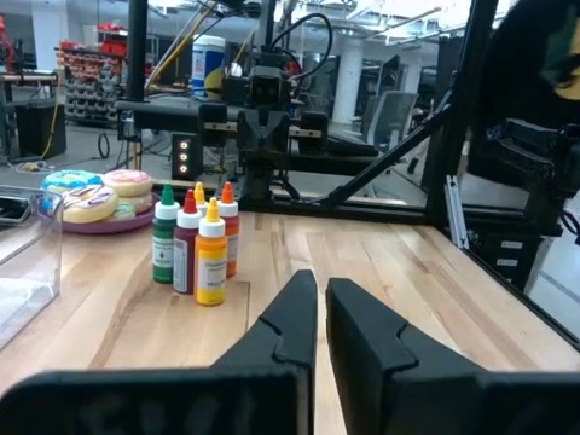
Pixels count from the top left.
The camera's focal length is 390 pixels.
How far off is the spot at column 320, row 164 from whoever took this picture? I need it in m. 1.033 m
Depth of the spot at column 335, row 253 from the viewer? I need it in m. 0.623 m
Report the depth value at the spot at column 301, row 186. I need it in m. 0.884 m
